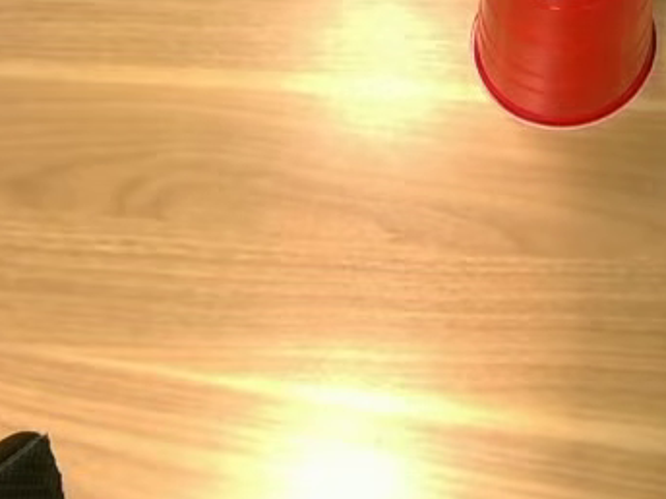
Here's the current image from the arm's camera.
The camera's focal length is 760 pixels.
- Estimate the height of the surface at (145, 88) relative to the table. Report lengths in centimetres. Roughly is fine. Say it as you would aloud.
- zero centimetres
